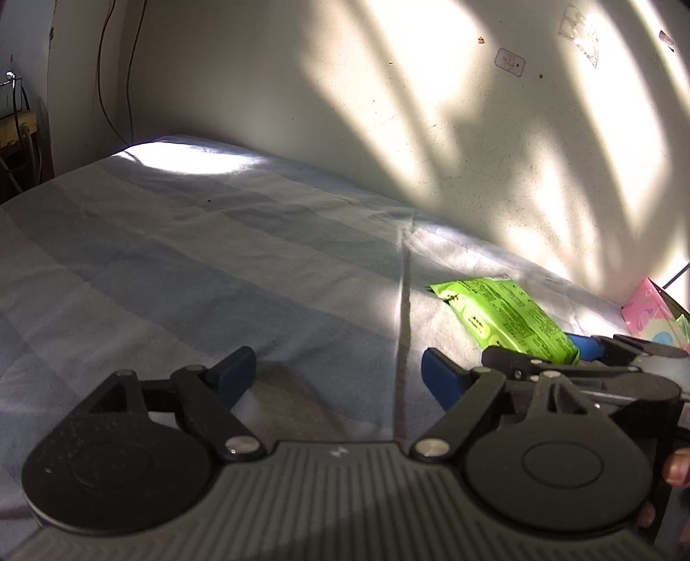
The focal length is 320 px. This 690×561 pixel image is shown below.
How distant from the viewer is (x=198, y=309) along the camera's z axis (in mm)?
176

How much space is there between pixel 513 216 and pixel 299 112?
0.986ft

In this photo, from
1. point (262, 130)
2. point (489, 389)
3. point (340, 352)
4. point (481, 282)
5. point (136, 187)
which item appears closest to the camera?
point (489, 389)

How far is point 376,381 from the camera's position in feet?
0.548

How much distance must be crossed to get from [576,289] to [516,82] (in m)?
0.276

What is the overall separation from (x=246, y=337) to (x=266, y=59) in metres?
0.350

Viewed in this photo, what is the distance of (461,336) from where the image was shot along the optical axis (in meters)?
0.213

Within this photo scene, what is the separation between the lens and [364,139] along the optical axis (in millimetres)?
366

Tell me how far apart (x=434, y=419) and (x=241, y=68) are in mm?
437

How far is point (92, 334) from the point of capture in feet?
0.455

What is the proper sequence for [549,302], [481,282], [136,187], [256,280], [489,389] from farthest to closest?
1. [549,302]
2. [136,187]
3. [481,282]
4. [256,280]
5. [489,389]

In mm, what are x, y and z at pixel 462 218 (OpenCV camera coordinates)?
(160, -75, 382)

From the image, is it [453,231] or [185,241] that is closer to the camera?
[185,241]

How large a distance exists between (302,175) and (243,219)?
13.8 cm

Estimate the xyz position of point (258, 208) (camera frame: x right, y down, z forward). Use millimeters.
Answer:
(-71, -63, 284)

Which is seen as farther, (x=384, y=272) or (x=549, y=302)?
(x=549, y=302)

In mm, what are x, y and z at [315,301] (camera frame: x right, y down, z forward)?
(-14, 16, 206)

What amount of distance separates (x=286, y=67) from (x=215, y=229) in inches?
9.54

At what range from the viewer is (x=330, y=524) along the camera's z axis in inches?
1.59

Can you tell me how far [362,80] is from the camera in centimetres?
32.4

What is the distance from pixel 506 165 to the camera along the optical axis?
1.077 feet

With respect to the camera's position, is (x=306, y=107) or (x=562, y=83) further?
(x=306, y=107)

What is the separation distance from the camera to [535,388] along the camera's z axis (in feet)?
0.267
